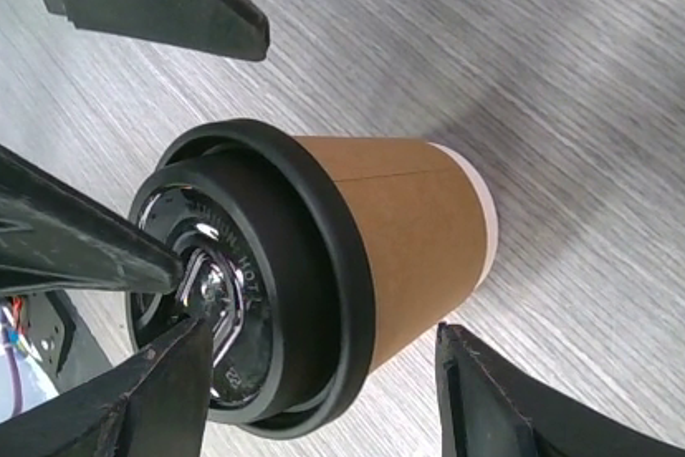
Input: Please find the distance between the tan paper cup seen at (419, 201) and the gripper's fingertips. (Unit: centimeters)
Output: Approx. 5.4 centimeters
